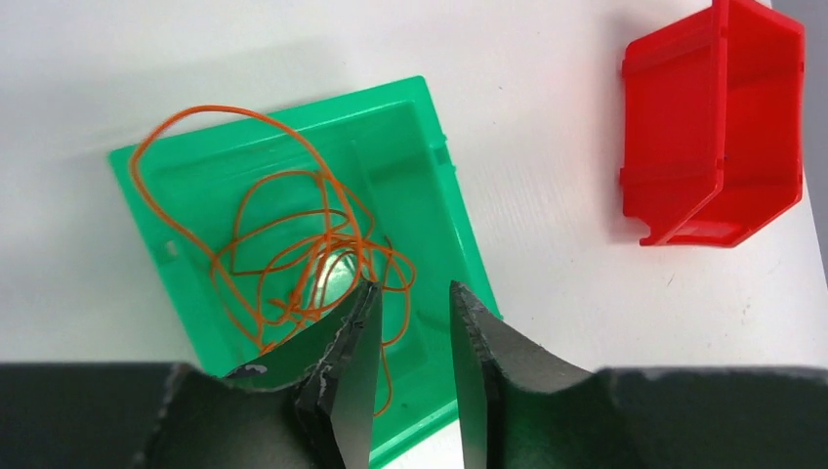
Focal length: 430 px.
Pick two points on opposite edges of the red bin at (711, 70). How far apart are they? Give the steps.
Physical size ≈ 13.3 cm
Edges: (625, 121), (800, 124)
Size in pixels = √((800 - 625)² + (124 - 121)²) = 175 px
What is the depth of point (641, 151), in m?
0.335
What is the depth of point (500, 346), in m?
0.087
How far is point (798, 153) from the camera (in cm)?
33.1
